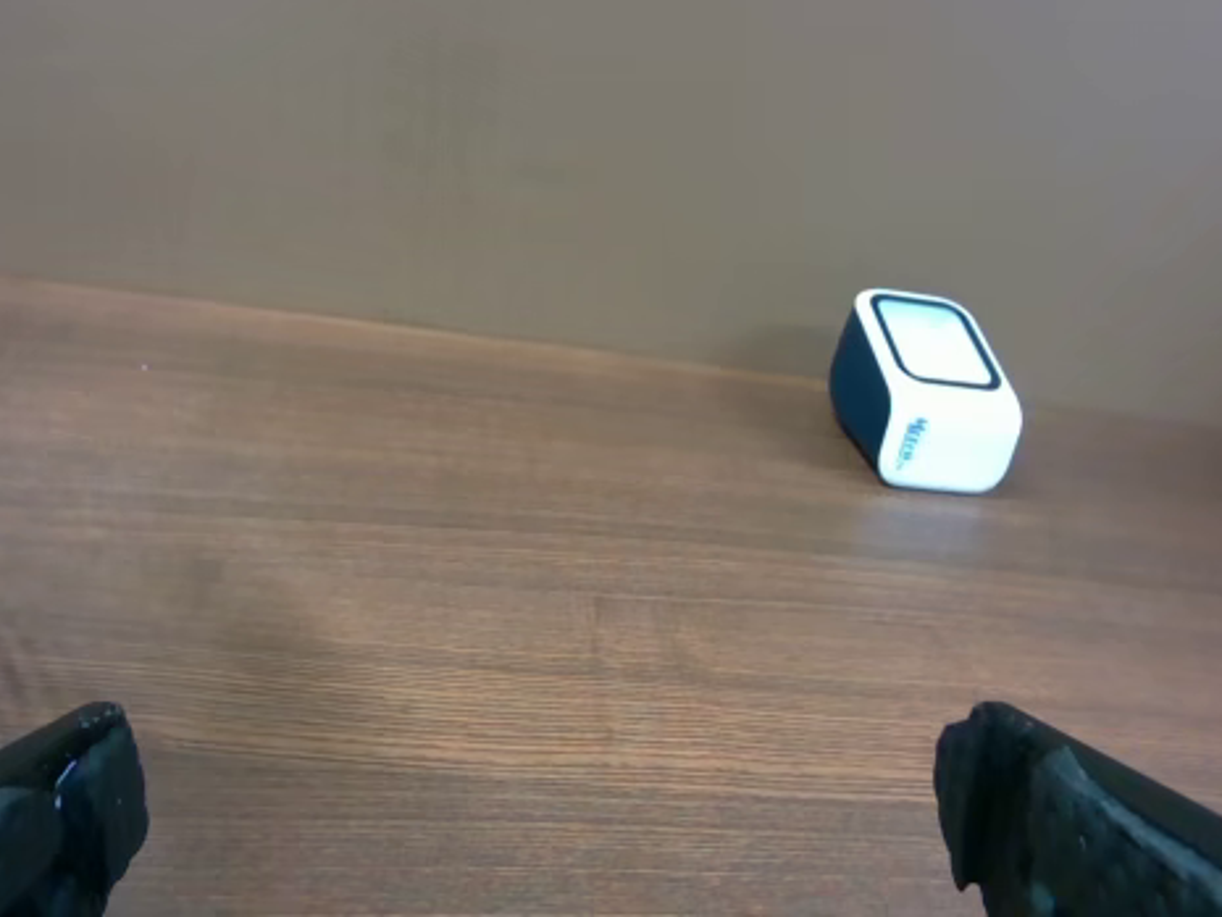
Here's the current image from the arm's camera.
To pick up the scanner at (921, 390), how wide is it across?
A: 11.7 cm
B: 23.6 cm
A: 11.7 cm
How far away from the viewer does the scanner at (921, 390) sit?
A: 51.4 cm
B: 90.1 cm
A: 51.4 cm
